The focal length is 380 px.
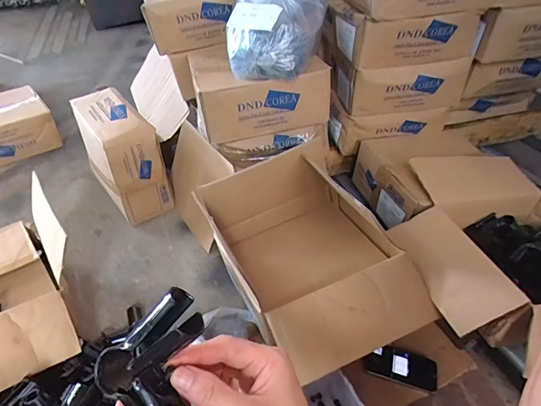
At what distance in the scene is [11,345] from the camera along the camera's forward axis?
2.364 ft

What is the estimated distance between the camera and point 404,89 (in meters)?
0.979

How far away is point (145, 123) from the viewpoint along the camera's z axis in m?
1.019

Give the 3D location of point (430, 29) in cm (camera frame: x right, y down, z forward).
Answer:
(36.4, -39.4, 86.8)

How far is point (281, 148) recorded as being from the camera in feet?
3.287

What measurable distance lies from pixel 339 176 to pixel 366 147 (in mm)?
182

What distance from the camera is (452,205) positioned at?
868 mm

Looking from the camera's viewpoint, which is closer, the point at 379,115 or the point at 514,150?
the point at 379,115

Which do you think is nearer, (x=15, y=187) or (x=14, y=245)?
(x=14, y=245)

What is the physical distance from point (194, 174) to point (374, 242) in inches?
21.31

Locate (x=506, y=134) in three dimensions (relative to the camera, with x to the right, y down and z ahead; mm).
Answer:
(762, -221, 1233)

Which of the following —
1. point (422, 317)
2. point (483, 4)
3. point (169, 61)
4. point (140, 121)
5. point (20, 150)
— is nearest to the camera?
point (422, 317)

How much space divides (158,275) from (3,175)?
0.810 m

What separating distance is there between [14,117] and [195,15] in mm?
779

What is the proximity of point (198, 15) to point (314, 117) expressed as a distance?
1.473 feet

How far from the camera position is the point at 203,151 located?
105.5 cm

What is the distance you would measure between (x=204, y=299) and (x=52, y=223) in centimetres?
37.3

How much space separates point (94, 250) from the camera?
1052 millimetres

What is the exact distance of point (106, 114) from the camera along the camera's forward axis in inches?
41.77

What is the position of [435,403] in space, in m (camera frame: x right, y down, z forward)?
(0.320, 0.388, 0.740)

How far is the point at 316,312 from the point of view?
0.692 meters

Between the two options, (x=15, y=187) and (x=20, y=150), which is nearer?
(x=15, y=187)

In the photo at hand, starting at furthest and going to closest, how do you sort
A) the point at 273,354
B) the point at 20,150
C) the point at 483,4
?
1. the point at 20,150
2. the point at 483,4
3. the point at 273,354
